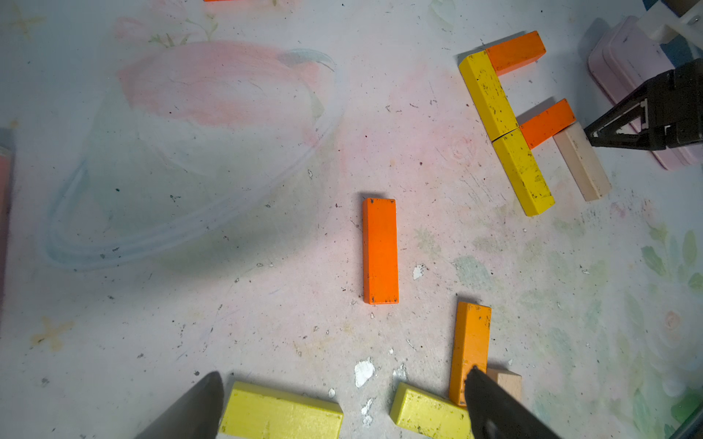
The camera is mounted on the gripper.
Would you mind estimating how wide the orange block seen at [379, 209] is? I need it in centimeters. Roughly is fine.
Just about 3cm.

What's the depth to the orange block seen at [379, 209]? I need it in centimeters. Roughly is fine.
Looks like 22cm.

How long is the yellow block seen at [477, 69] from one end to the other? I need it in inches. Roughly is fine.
It measures roughly 3in.

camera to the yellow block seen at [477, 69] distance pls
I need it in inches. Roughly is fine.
10in or so.

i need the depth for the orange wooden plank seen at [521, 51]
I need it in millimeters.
Somewhere near 283mm.

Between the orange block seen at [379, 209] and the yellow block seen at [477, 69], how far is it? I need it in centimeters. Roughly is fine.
Straight line: 19cm.

